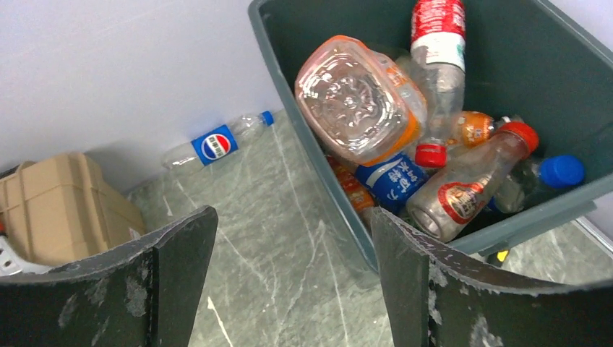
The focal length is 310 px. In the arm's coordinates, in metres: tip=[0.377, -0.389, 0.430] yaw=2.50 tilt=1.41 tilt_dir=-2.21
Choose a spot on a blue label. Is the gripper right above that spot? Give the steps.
Blue label: pixel (394, 177)
Spot straight below the gripper: (311, 311)
Offset right in the picture ≈ 0.097 m
Offset up in the picture ≈ 0.110 m
Picture right, in the arm's axes = (cos(yaw), sin(yaw)) = (cos(2.50), sin(2.50)) = (-0.801, 0.598)
Picture up, in the arm's axes = (-sin(yaw), cos(yaw)) = (-0.598, -0.801)
Move = offset right × picture right + offset up × picture up = 0.097 × (-0.801, 0.598) + 0.110 × (-0.598, -0.801) = (-0.143, -0.030) m
Goal = tip + move = (0.377, -0.389) + (-0.143, -0.030) = (0.234, -0.419) m
Length of the move = √((-0.143)² + (-0.030)²) = 0.146 m
Lined up (within 0.02 m)? 0.146 ≥ 0.02, so no
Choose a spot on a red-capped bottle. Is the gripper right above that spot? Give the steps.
Red-capped bottle: pixel (463, 191)
Spot straight below the gripper: (311, 311)
Offset right in the picture ≈ 0.150 m
Offset up in the picture ≈ 0.075 m
Picture right, in the arm's axes = (cos(yaw), sin(yaw)) = (cos(2.50), sin(2.50)) = (-0.801, 0.598)
Picture up, in the arm's axes = (-sin(yaw), cos(yaw)) = (-0.598, -0.801)
Move = offset right × picture right + offset up × picture up = 0.150 × (-0.801, 0.598) + 0.075 × (-0.598, -0.801) = (-0.165, 0.030) m
Goal = tip + move = (0.377, -0.389) + (-0.165, 0.030) = (0.212, -0.359) m
Length of the move = √((-0.165)² + 0.030²) = 0.168 m
Lined up (within 0.02 m)? 0.168 ≥ 0.02, so no
